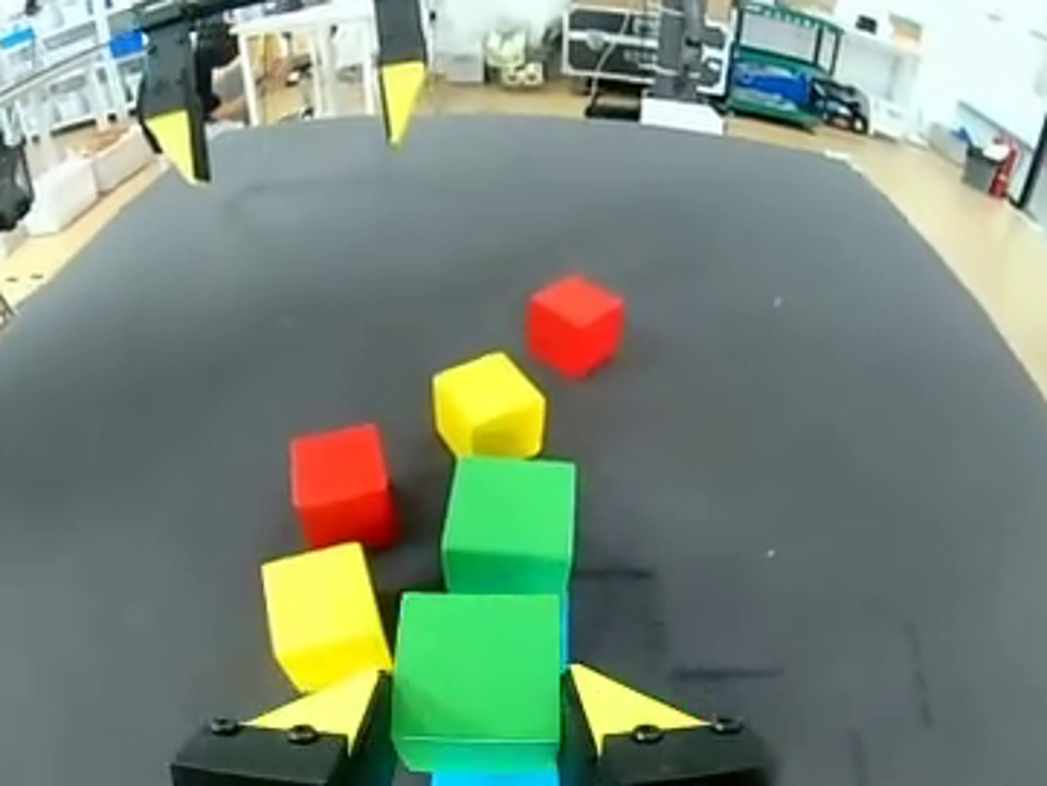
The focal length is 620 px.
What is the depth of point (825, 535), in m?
0.209
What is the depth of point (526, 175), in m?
0.425
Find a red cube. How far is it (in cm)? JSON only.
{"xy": [578, 320], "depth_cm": 24.9}
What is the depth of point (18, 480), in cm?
22.3
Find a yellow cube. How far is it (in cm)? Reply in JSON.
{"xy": [320, 596], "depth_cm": 16.0}
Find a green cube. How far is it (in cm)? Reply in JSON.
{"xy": [474, 654], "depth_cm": 10.6}
